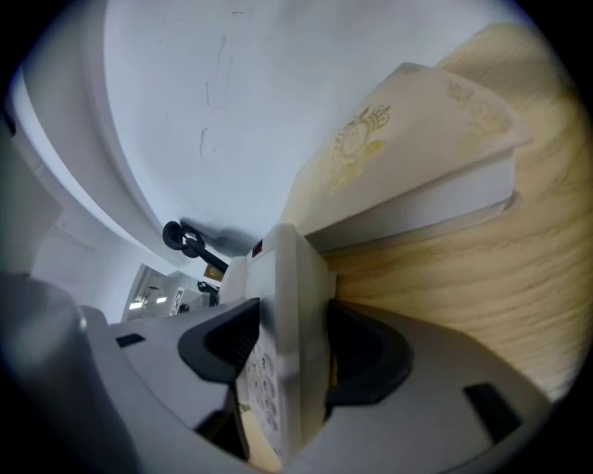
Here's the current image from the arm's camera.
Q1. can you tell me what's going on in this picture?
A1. a gripper with black fingertips is closed around a white object with round button-like marks, beside a pale box-like item with a decorative pattern and a plain wall.

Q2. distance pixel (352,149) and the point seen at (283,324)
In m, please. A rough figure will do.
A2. 0.14

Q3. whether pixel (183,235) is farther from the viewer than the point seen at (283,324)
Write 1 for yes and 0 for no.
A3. 1

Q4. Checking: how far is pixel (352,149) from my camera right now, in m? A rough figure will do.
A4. 0.10

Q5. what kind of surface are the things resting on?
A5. a light wood-grain surface

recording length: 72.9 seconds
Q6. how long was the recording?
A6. 72.9 seconds

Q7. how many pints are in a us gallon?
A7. 8 pints

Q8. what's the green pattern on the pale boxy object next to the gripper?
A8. the pattern on it is actually gold, not green.

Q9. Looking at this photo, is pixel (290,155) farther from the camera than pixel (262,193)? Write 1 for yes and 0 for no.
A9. 0

